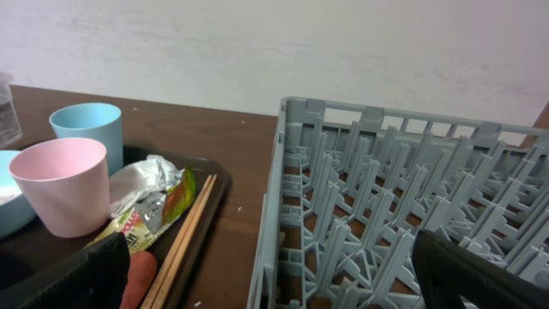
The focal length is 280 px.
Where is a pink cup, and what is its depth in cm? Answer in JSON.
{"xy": [57, 170], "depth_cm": 29.0}
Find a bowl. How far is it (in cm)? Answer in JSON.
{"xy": [18, 214], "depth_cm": 27.7}
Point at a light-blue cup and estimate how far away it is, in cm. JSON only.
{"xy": [90, 120], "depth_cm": 36.0}
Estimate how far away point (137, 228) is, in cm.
27.4
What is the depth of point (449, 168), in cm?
40.2
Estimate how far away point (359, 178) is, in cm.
40.7
